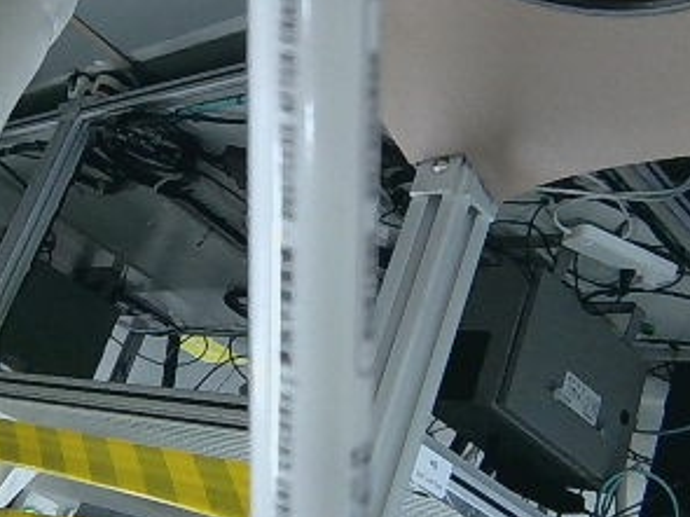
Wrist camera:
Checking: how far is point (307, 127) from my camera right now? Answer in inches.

4.6 inches

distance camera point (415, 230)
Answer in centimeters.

56.7 centimeters

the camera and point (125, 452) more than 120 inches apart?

no

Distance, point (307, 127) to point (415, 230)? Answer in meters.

0.453 meters

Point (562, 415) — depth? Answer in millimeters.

2093 millimeters

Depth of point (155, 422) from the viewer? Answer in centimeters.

159.8 centimeters

